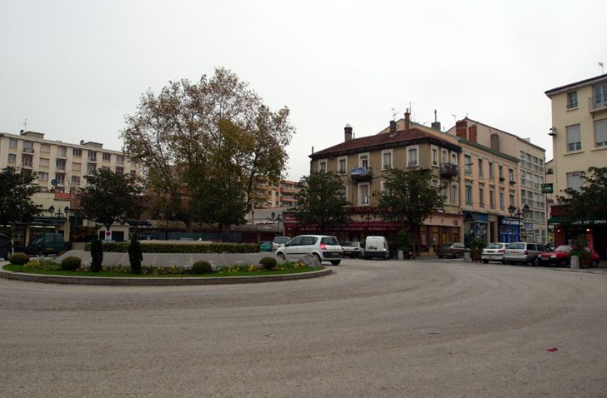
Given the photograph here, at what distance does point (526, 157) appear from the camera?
63.0 m

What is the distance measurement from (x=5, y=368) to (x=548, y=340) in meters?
7.17

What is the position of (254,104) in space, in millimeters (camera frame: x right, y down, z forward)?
(-4373, -8491, 43016)

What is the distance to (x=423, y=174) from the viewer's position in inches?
1644

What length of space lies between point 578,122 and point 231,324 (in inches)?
1520

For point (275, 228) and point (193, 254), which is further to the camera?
point (275, 228)

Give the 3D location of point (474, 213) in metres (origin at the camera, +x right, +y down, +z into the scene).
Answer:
(18.75, 1.60, 52.81)

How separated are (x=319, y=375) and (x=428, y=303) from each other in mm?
6626

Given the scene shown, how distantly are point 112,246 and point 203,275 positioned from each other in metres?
5.26

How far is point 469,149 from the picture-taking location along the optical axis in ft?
173

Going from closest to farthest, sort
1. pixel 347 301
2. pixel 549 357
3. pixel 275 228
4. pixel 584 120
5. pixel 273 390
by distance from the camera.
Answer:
1. pixel 273 390
2. pixel 549 357
3. pixel 347 301
4. pixel 584 120
5. pixel 275 228

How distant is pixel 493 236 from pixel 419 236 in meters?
13.7

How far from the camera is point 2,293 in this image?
1171 centimetres

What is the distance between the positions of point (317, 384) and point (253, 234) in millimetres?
59599

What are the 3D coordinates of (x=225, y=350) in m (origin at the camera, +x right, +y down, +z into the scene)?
(-1.02, 1.99, 6.30)

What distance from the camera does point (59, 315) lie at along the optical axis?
29.1 feet

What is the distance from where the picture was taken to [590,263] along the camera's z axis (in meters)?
28.7

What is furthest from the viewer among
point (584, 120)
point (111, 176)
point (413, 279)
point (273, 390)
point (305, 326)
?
point (111, 176)

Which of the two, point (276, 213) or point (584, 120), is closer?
point (584, 120)

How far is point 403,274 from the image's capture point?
19983mm

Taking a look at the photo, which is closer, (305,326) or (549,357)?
(549,357)

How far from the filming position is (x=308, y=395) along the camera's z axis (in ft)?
14.7

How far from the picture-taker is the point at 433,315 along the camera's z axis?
30.6 ft
